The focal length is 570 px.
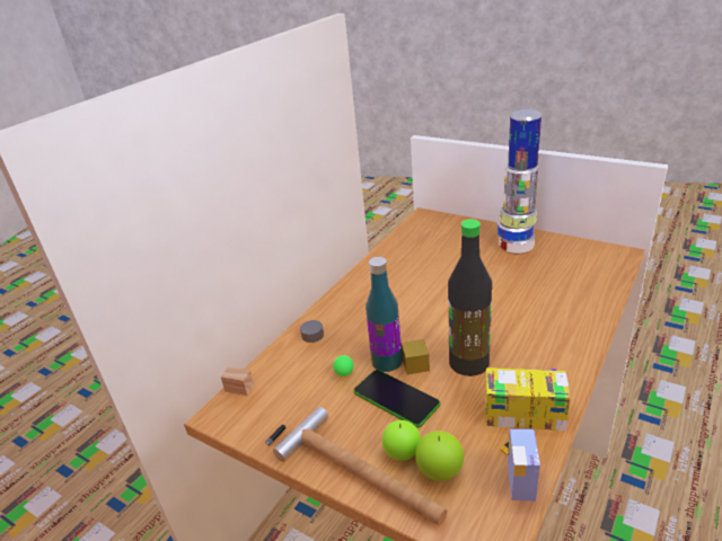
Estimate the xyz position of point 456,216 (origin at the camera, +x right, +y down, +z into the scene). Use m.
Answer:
(0.264, -0.149, 1.587)

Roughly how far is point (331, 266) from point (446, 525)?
989mm

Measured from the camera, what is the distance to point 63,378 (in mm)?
2325

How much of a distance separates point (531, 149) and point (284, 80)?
59.2 cm

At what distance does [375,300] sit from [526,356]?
1.051 feet

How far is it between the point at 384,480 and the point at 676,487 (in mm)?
1229

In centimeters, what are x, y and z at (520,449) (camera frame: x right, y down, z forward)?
(22.8, 25.5, 81.6)

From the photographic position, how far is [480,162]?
4.851ft

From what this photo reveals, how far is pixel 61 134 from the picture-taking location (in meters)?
0.926

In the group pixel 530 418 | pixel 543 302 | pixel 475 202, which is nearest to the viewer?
pixel 530 418

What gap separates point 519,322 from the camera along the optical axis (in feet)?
3.865

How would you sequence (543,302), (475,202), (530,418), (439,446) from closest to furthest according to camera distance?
1. (439,446)
2. (530,418)
3. (543,302)
4. (475,202)

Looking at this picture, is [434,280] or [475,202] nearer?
[434,280]

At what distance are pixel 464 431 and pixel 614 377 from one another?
2.730 feet

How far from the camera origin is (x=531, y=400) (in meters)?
0.911

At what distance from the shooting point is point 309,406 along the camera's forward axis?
1036 mm

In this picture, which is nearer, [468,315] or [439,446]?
[439,446]

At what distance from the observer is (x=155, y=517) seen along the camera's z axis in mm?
1737

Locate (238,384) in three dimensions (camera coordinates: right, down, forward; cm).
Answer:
(-22.7, 21.3, 106.2)

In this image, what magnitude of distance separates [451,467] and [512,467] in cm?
8.7

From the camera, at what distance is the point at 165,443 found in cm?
128.0

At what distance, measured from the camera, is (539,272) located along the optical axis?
4.345 feet

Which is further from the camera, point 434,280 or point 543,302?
point 434,280
